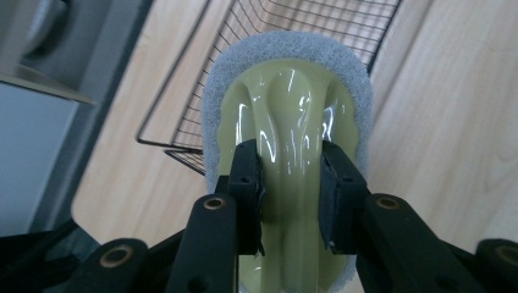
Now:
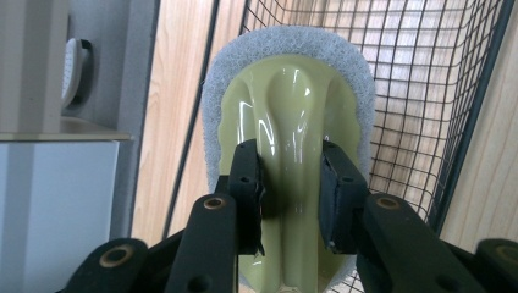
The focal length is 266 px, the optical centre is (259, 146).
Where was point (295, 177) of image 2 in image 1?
moved
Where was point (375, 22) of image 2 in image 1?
[330, 24]
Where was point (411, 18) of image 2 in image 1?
[353, 27]
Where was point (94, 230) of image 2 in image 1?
[25, 188]
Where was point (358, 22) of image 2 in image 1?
[318, 22]
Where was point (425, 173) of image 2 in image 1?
hidden
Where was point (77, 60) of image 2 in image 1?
[50, 10]
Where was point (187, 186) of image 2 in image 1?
[153, 128]
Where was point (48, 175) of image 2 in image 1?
out of view
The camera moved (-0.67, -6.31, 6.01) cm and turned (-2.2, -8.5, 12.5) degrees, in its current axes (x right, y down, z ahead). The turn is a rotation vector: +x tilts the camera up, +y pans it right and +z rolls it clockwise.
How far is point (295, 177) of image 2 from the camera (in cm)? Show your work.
Match in image 1: it moved, so can't triangulate
Depth by eye ≈ 8.8 cm
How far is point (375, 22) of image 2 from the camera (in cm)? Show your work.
Match in image 1: (330, 24)
Lens distortion: small
Without the rotation = (330, 24) rotated by (2.2, 8.5, -12.5) degrees = (344, -12)
Parallax in y = -12 − 22 = -34 px
Pixels from centre = -12 − 146 = -158 px
Depth = (focal length × move down − pixels from centre × move ahead) ÷ parallax = (266 × (-6.31) − (-158) × 6.01) ÷ (-34) = (-1678.46 − (-949.58)) ÷ (-34) = -728.88 ÷ (-34) = 21.4 cm
